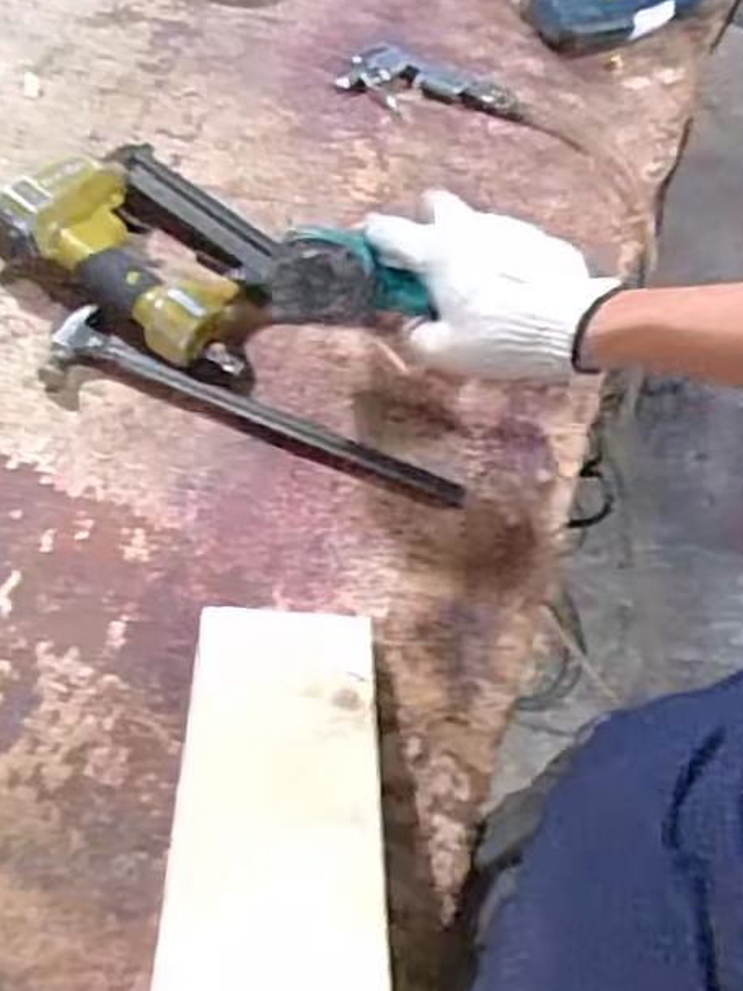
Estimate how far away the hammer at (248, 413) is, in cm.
70.0
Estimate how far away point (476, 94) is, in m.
0.91
